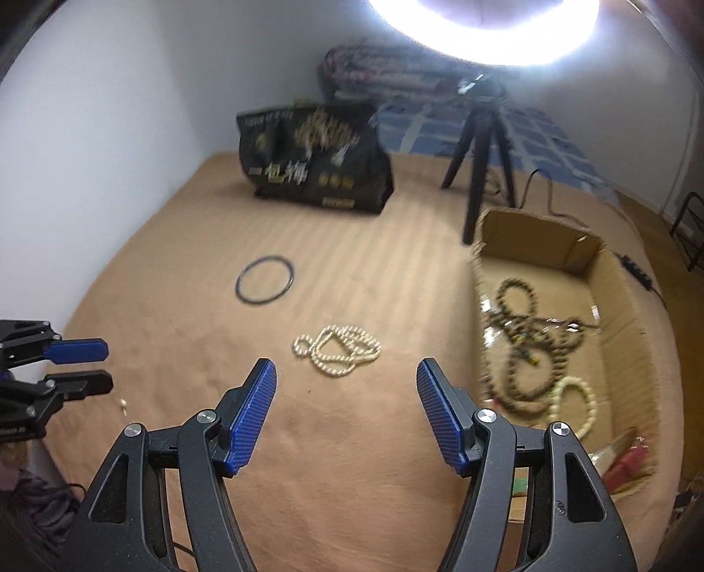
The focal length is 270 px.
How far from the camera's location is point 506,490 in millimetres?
42

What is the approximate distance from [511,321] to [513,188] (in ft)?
0.683

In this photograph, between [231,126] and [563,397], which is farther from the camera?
[231,126]

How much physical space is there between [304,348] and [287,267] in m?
0.109

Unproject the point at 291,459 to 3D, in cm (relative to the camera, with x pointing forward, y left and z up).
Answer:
(17.6, 4.3, -12.8)

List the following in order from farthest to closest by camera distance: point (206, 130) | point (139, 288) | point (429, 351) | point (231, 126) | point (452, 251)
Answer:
point (231, 126) > point (206, 130) > point (139, 288) > point (452, 251) > point (429, 351)

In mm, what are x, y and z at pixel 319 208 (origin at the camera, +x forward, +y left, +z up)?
(376, 40, 121)

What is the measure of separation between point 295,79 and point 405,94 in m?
0.420

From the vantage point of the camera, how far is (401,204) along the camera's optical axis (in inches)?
14.18

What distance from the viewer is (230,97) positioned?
0.550 m

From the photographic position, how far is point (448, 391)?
0.087 m

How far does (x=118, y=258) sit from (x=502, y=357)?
0.623 meters

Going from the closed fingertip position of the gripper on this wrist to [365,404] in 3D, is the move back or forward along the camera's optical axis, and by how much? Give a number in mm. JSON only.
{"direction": "forward", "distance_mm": 70}

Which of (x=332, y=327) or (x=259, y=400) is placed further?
(x=332, y=327)

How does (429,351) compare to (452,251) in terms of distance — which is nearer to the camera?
(429,351)

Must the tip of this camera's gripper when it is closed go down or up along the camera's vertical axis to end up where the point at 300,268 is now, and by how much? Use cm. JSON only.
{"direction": "up", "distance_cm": 6.3}

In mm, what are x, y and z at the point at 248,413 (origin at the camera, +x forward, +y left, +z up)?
(80, 33, -40)

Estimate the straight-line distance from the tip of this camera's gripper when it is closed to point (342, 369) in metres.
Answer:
0.096

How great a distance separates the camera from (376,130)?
0.272 meters

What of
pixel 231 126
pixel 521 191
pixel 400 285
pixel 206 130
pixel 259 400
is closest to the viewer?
pixel 259 400

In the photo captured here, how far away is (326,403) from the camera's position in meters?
0.203

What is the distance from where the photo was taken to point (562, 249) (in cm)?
22.9

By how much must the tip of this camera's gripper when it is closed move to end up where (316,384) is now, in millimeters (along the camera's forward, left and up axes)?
(85, 26, -40)

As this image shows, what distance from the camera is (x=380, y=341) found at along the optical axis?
234 millimetres

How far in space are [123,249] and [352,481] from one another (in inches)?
22.10

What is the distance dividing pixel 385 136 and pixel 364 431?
0.615 meters

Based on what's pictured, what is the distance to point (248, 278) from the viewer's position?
304mm
